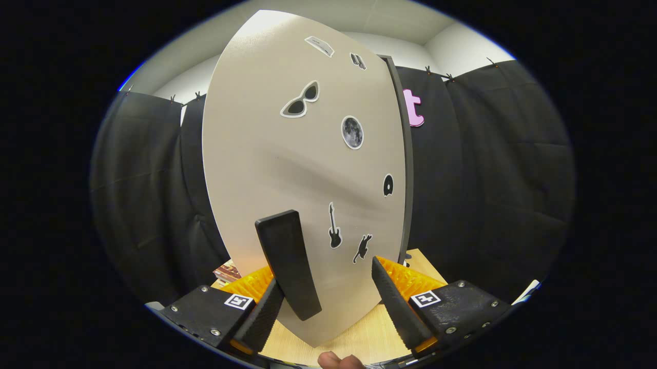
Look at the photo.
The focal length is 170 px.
- i need the depth for the point at column 239, row 288
In mm, please.
- 80 mm
- Of the two, the point at column 400, row 86 and the point at column 450, row 266, which one is farther back?
- the point at column 450, row 266
- Please tell me the depth of the point at column 414, row 192 as seen from the camera. In mm, please.
- 841 mm
- Please tell me the depth of the point at column 437, row 218 as seen from the camera. In mm, please.
- 857 mm
- Give me the depth of the point at column 456, row 181. In mm, please.
- 814 mm
- At what distance from the camera does the point at column 423, row 124 appear, in mm?
- 775 mm
- How far is the point at column 414, row 192 from the point at column 239, row 288, in mm?
- 916 mm
